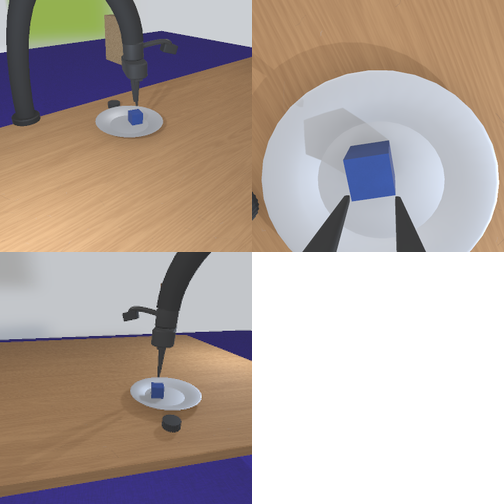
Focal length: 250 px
Need depth of the spot at (x=467, y=146) from the camera.
1) 10.5 cm 2) 22.0 cm
Answer: 2
What is the depth value of the block at (x=370, y=171)?
1) 11.0 cm 2) 36.8 cm 3) 6.0 cm 4) 20.1 cm
Answer: 4
I need to know: is the spot at (x=494, y=216) over 60 cm from the camera?
1) Yes 2) No
Answer: 2
Estimate the distance from the camera to the plate at (x=422, y=156).
1) 14.2 cm 2) 8.5 cm 3) 38.9 cm 4) 23.5 cm
Answer: 4
is the spot at (x=480, y=80) further away than 30 cm from cam
1) Yes 2) No
Answer: 2
